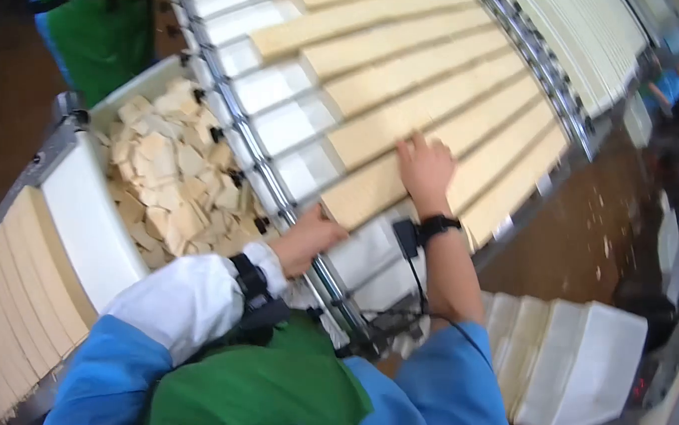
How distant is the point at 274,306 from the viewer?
0.39 m

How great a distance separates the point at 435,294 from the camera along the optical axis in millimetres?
424

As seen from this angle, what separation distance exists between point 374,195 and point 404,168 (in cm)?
7.3

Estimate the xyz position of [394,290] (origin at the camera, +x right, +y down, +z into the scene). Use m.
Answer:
(0.108, 0.155, 0.591)

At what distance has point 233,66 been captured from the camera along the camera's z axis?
1.843 ft

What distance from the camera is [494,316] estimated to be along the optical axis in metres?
0.94

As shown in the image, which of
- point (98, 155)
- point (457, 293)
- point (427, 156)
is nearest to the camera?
point (457, 293)

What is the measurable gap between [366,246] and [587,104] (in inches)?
46.23

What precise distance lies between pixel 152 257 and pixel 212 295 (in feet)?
1.51

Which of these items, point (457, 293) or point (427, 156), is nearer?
point (457, 293)

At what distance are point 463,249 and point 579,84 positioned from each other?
1.15 m

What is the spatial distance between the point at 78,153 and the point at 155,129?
22.3 centimetres

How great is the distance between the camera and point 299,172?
1.878ft

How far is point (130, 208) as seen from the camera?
2.081 feet

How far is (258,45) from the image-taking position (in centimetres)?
54.9

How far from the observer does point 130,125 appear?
698 mm

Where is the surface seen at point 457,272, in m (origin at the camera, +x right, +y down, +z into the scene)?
(0.172, 0.090, 0.419)

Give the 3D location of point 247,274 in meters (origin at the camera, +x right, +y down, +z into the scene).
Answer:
(-0.113, 0.077, 0.361)

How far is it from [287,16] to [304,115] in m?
0.24

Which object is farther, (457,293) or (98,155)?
(98,155)

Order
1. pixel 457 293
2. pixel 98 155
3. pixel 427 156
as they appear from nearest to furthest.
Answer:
pixel 457 293 < pixel 427 156 < pixel 98 155

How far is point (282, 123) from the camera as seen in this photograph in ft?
1.88
